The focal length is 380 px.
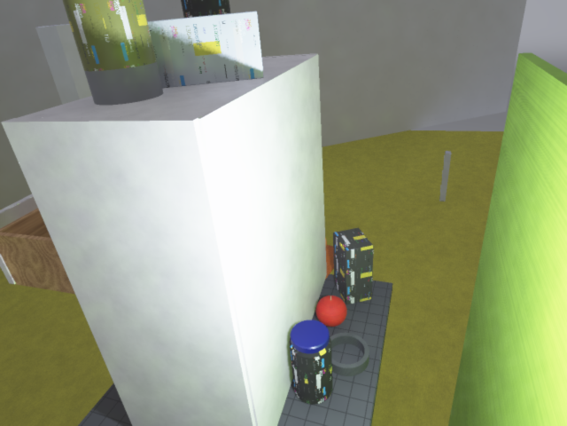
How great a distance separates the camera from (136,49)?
0.453 m

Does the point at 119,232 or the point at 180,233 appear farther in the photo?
the point at 119,232

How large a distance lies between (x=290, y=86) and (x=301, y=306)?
0.442 meters

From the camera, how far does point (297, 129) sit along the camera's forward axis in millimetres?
679

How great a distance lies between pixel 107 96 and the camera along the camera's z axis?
463 mm

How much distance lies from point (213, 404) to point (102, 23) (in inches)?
20.91

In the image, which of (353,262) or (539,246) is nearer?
(539,246)

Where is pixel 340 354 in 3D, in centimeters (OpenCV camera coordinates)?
(12.2, 30.3, 81.3)

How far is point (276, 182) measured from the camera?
23.23 inches

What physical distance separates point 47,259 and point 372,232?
2.485 m

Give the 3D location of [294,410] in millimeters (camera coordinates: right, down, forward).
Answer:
(21, 368, 708)

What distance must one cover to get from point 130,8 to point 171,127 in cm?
18.2

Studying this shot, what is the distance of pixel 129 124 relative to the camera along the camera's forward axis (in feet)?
1.243

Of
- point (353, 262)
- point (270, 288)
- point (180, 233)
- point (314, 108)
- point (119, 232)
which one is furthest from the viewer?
point (353, 262)

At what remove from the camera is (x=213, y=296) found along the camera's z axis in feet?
1.515

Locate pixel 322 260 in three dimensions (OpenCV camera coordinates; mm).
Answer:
(103, 124, 992)

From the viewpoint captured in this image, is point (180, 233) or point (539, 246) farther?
point (539, 246)

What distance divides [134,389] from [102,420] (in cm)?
17.8

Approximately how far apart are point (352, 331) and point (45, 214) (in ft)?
2.156

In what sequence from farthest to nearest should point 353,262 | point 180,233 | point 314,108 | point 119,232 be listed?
point 353,262 → point 314,108 → point 119,232 → point 180,233

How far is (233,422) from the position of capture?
581 millimetres

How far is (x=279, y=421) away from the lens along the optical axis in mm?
692

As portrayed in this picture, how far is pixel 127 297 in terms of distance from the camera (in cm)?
51.3
